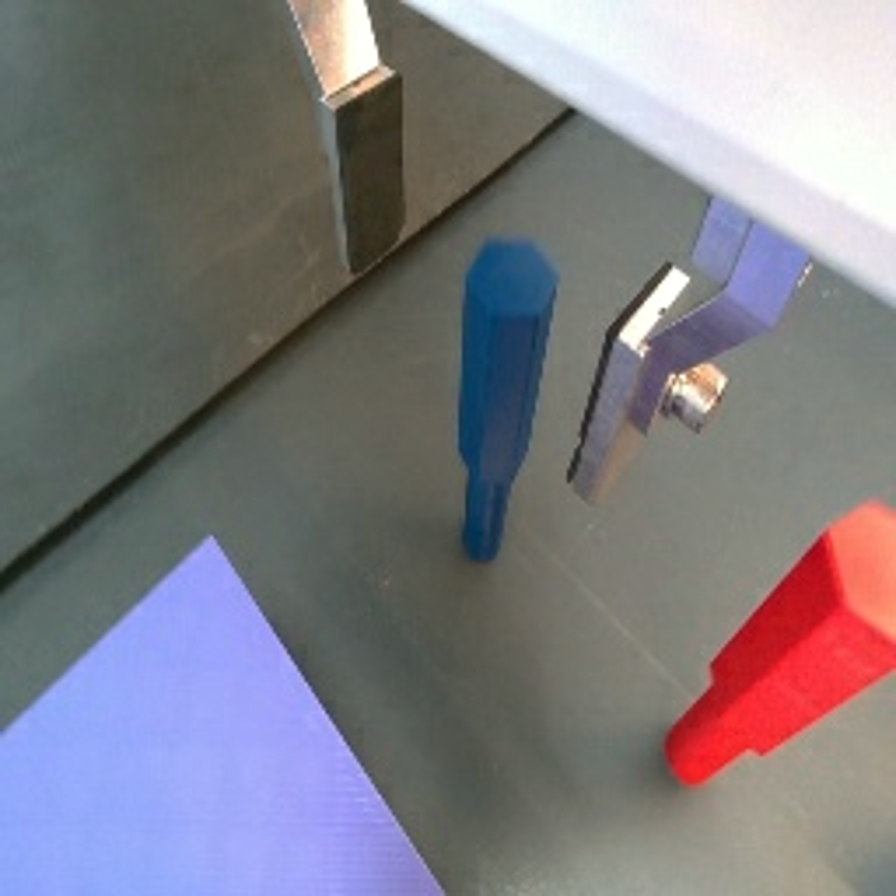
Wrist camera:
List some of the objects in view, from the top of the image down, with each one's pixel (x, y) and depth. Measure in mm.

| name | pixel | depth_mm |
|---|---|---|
| blue plastic peg | [509, 292] | 131 |
| red plastic peg | [824, 635] | 102 |
| purple square sheet | [183, 754] | 127 |

